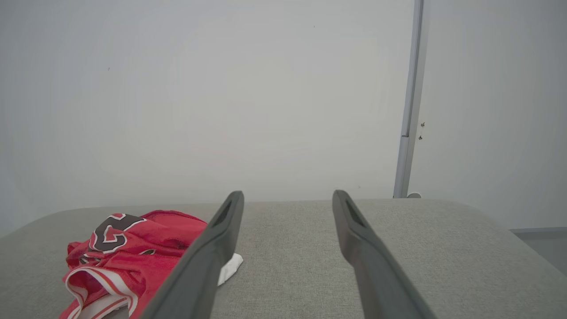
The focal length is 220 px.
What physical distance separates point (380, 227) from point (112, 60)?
0.750 m

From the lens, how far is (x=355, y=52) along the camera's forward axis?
540 millimetres

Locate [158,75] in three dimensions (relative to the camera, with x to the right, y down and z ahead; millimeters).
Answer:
(-328, -218, 576)

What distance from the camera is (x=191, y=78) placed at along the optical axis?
1.880 feet

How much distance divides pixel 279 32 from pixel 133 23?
37.0 cm

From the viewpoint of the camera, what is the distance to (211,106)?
0.593 metres

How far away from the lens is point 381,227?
1.253ft

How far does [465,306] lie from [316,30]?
57.2 cm

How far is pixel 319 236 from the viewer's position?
0.364 meters

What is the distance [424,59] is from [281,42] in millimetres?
366

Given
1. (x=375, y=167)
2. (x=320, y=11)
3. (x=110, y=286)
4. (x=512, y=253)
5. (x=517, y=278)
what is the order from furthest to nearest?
(x=375, y=167)
(x=320, y=11)
(x=512, y=253)
(x=517, y=278)
(x=110, y=286)

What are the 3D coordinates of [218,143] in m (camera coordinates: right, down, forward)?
(-0.181, -0.043, 0.624)

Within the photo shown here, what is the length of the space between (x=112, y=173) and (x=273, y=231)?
587 mm

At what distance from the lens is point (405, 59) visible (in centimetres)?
53.9

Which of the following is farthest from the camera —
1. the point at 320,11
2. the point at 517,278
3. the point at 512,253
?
the point at 320,11

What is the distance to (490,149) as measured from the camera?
0.634 m

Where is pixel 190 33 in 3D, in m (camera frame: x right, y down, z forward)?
(-0.229, -0.311, 0.543)

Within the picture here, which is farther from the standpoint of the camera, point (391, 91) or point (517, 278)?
point (391, 91)

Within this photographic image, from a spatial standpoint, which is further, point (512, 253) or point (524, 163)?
point (524, 163)

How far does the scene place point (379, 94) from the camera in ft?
1.859

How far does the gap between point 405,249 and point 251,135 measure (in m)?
0.443

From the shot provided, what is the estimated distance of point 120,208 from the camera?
1.823 feet

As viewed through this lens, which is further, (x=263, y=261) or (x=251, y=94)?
(x=251, y=94)
